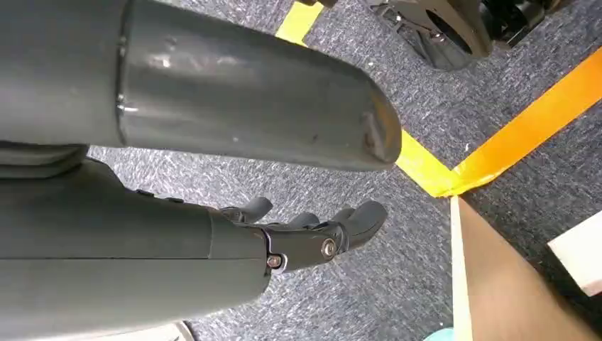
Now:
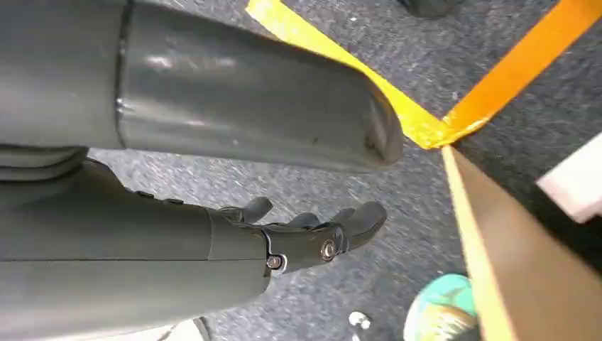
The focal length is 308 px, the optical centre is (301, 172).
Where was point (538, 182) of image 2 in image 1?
[550, 243]
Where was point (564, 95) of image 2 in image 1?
[580, 158]
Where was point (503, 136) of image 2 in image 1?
[515, 192]
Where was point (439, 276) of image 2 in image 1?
[440, 328]
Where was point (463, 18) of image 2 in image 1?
[479, 73]
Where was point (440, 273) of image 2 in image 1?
[441, 325]
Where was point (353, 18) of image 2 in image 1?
[370, 63]
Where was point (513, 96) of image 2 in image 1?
[526, 154]
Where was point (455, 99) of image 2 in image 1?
[467, 150]
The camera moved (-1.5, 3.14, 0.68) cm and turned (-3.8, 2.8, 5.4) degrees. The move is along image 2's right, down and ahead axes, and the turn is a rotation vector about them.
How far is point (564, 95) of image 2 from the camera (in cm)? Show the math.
Same point in image 1: (580, 158)
Lens distortion: small
Corrected for the turn = (580, 158) rotated by (3.8, -2.8, -5.4) degrees = (552, 114)
Disparity in y = 114 - 95 = 19 px
Pixels from centre = 114 - 172 = -58 px
Depth = (focal length · move down - pixels from centre · move ahead) / disparity = (308 · 3.14 - (-58) · 0.68) / 19 = (967.12 - (-39.44)) / 19 = 1006.56 / 19 = 53.0 cm
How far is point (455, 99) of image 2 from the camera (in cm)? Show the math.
Same point in image 1: (467, 150)
Lens distortion: small
Corrected for the turn = (467, 150) rotated by (3.8, -2.8, -5.4) degrees = (446, 116)
Disparity in y = 116 - 99 = 17 px
Pixels from centre = 116 - 172 = -56 px
Depth = (focal length · move down - pixels from centre · move ahead) / disparity = (308 · 3.14 - (-56) · 0.68) / 17 = (967.12 - (-38.08)) / 17 = 1005.2 / 17 = 59.1 cm
